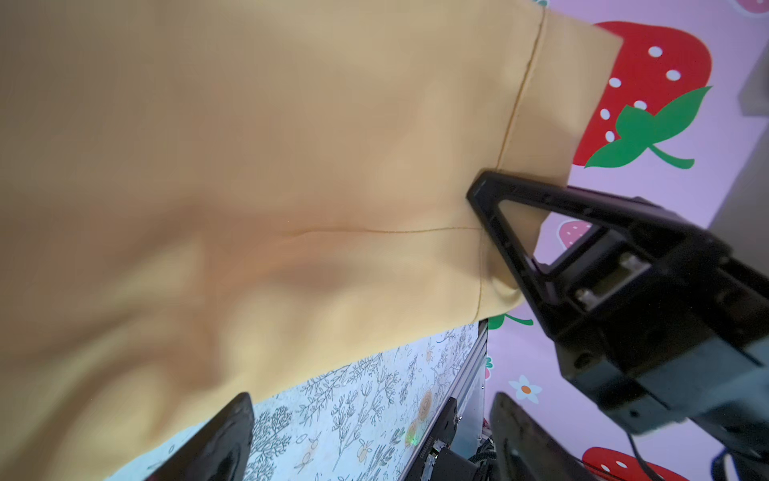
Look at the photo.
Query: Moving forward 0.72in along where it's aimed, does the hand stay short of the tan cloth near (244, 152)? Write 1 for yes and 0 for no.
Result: 1
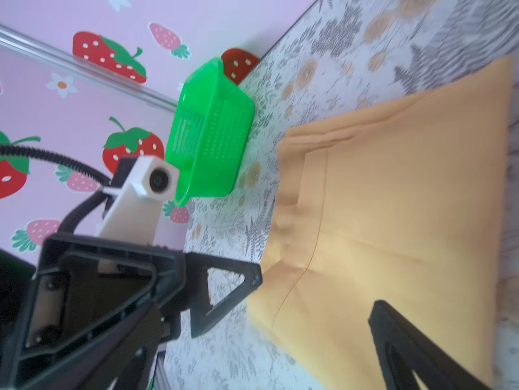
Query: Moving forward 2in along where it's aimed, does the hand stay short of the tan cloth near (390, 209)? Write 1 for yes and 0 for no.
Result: 1
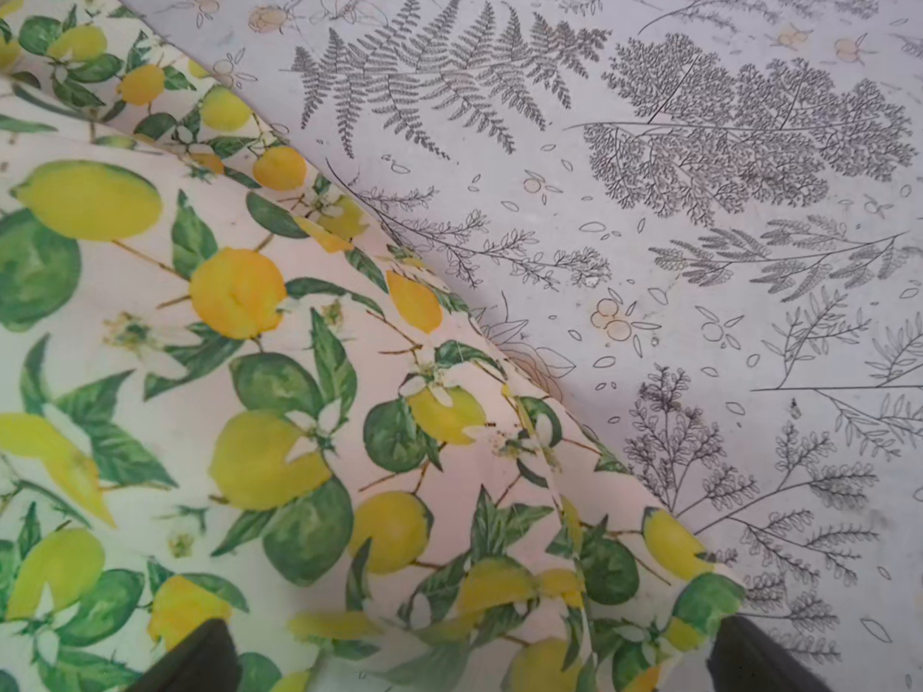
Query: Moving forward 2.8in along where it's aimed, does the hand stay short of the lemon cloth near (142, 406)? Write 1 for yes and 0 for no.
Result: 0
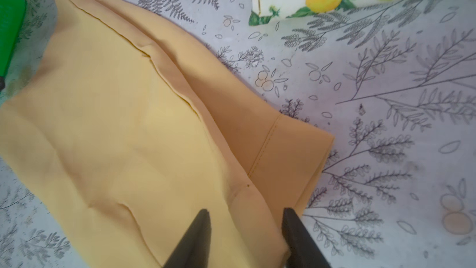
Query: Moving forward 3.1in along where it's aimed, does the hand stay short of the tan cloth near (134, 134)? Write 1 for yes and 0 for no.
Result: 1
